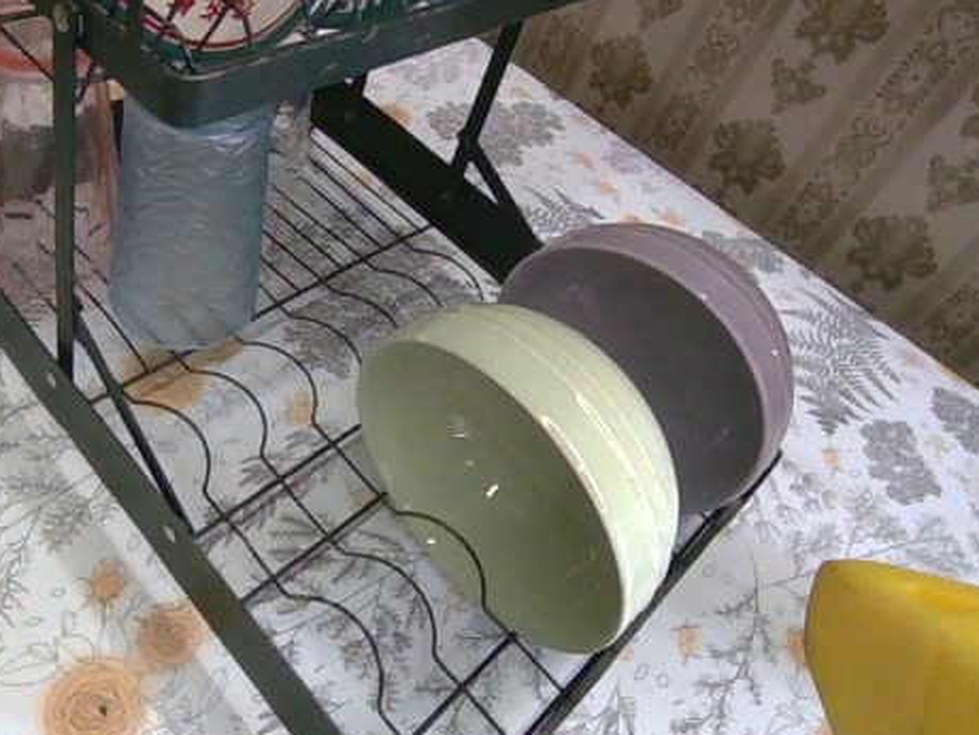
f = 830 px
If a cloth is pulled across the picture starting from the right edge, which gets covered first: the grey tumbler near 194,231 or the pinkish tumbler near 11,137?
the grey tumbler
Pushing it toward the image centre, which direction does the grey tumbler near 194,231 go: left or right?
right
